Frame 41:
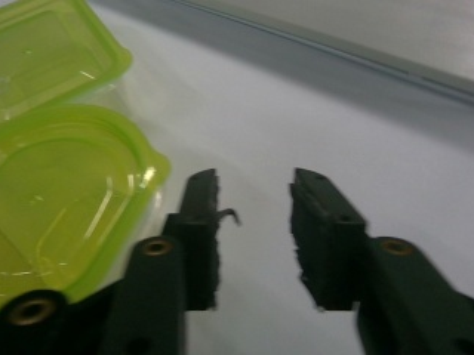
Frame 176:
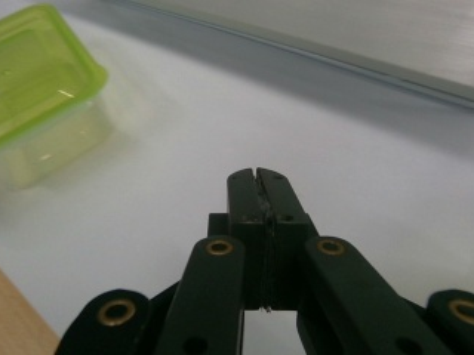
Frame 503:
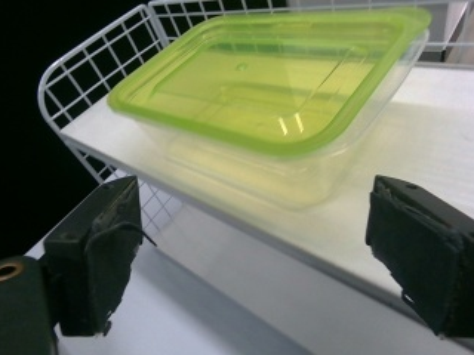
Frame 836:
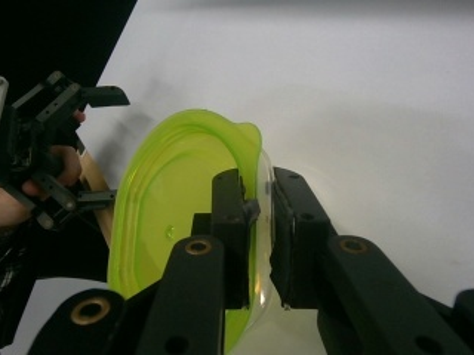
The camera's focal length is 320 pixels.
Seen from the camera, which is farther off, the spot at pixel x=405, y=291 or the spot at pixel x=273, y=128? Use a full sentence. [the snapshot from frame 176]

Depth comparison of the spot at pixel x=405, y=291 and the spot at pixel x=273, y=128: the farther is the spot at pixel x=273, y=128.

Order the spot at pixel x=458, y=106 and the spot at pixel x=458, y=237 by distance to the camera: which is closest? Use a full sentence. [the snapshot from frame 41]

For the spot at pixel x=458, y=106 versus the spot at pixel x=458, y=237, closer to the camera is the spot at pixel x=458, y=237.

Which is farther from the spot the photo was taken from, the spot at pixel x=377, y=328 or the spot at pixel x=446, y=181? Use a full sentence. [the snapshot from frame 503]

Of the spot at pixel x=377, y=328 and the spot at pixel x=446, y=181, the one farther from the camera is the spot at pixel x=377, y=328.

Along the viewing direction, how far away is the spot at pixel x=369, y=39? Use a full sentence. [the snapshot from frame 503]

In camera coordinates, the spot at pixel x=369, y=39 has a depth of 16.6 cm.

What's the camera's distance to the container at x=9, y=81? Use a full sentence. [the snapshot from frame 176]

The distance from the camera to the container at x=9, y=81 is 22.0 cm.

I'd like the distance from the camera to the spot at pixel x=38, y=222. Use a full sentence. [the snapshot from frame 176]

Measured from the camera, the spot at pixel x=38, y=222 is 20.7 cm away.

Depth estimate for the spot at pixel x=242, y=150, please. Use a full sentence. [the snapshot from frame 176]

The spot at pixel x=242, y=150 lies at roughly 21.3 cm from the camera.

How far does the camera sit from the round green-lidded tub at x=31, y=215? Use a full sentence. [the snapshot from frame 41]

The round green-lidded tub at x=31, y=215 lies at roughly 16.7 cm from the camera.

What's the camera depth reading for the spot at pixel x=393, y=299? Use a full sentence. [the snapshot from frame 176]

In camera coordinates, the spot at pixel x=393, y=299 has a depth of 5.6 cm.

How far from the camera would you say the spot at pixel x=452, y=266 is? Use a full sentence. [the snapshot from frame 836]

The camera sees the spot at pixel x=452, y=266 at a depth of 11.8 cm.

